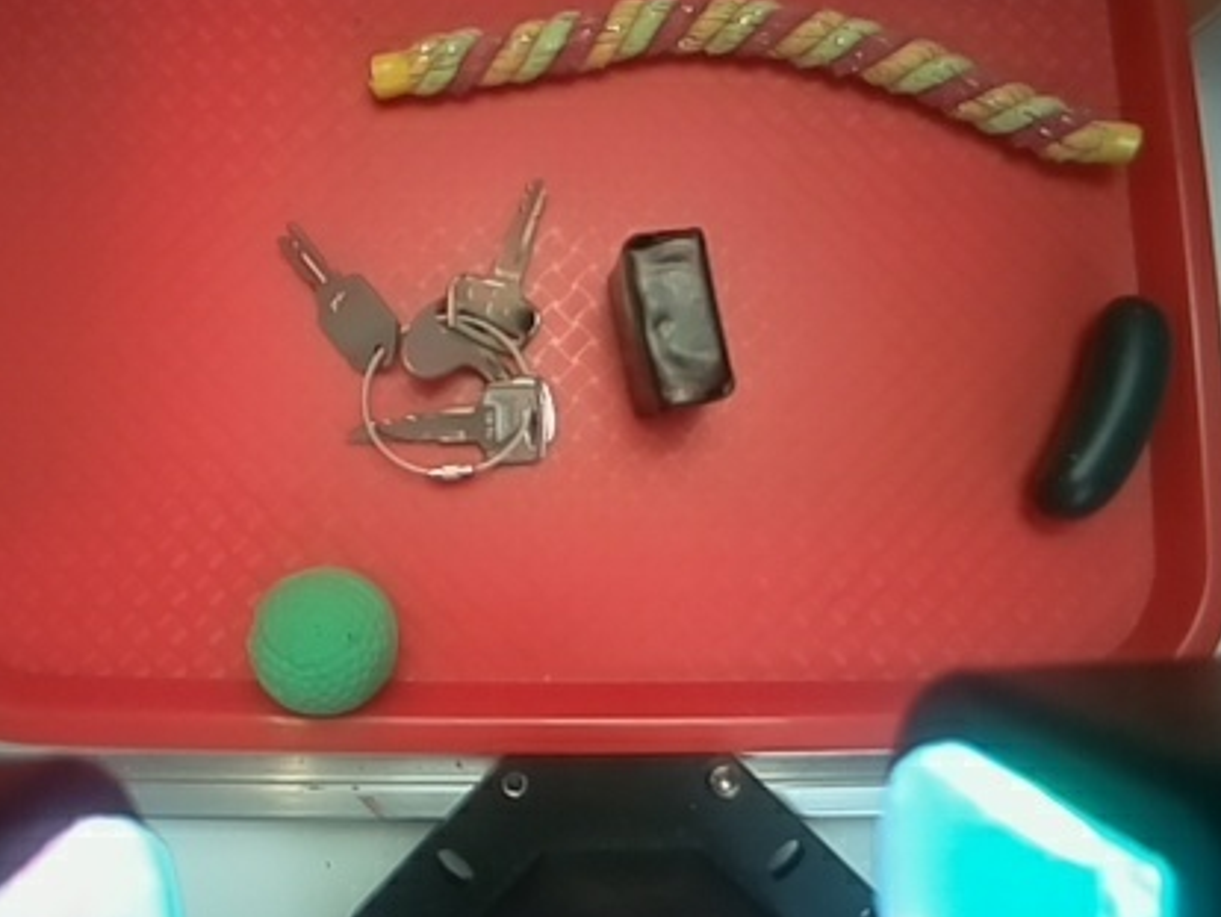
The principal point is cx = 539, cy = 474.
Hey, could you tell me where the green ball sits relative to the gripper camera? Give me x, y, z in millimeters, with the axes defined as x right, y down, z forward.
(-61, 46, 272)
What would the coordinates of the dark teal capsule be in the camera's reference frame (x right, y down, z forward), in millimeters?
(169, -20, 285)
